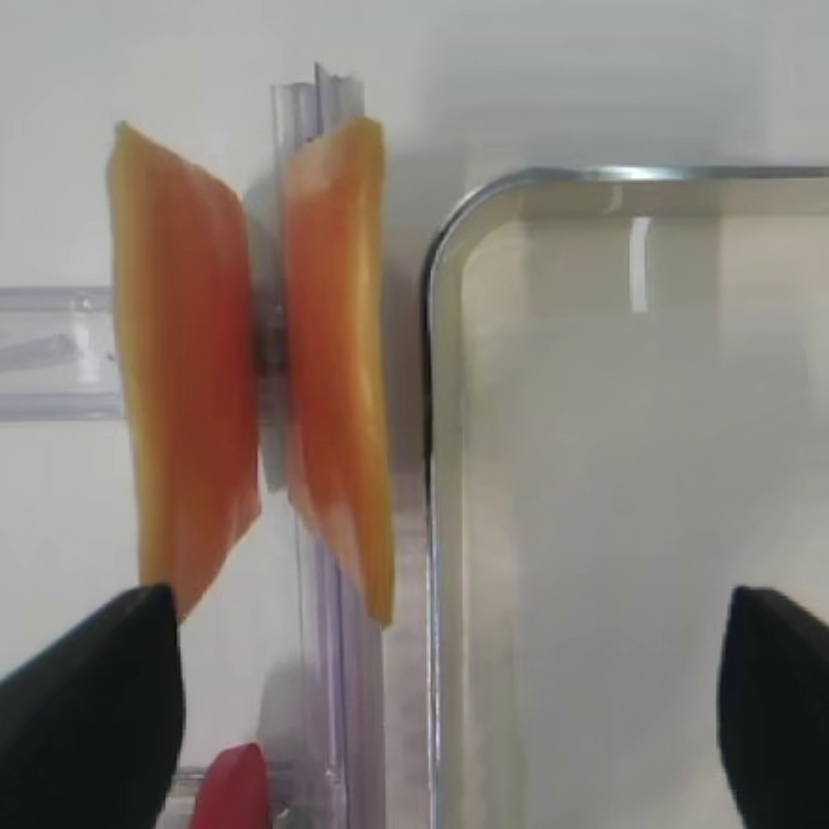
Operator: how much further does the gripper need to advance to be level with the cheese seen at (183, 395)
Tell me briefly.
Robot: 5 cm from the fingertips.
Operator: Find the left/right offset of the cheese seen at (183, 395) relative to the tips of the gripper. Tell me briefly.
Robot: Probably 5 cm to the left.
